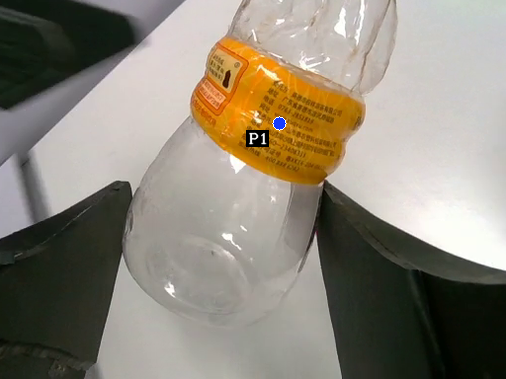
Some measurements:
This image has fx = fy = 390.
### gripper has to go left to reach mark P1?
no

